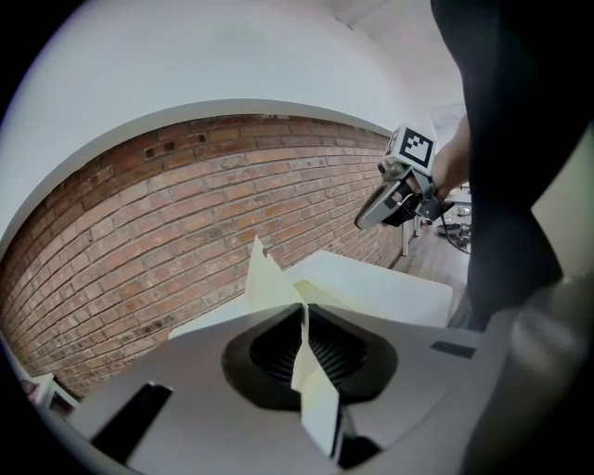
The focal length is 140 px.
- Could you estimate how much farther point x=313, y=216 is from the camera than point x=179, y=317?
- Around 30.6 cm deeper.
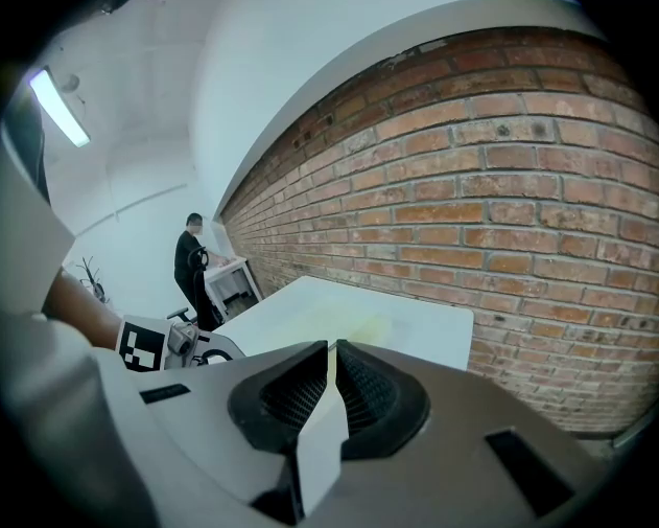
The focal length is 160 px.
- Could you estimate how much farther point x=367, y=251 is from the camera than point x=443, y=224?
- Around 21.2 cm deeper.
